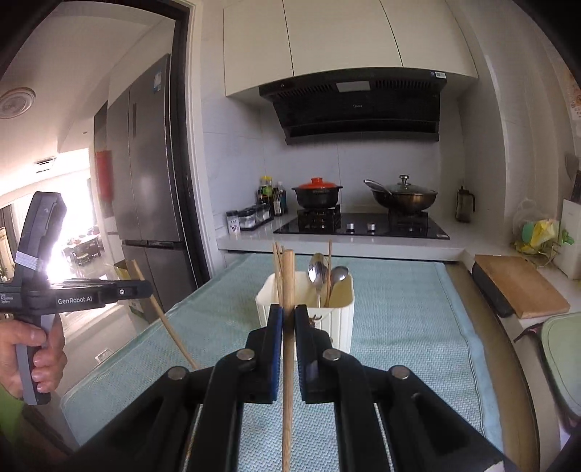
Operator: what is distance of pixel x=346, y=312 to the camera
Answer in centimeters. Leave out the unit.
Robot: 31.8
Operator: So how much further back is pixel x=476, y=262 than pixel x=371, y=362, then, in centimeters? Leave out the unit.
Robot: 13.8
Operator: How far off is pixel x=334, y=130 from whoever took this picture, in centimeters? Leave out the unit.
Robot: 107.5
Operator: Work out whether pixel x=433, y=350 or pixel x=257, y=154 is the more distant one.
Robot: pixel x=257, y=154
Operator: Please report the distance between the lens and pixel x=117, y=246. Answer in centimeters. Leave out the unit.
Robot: 196.0
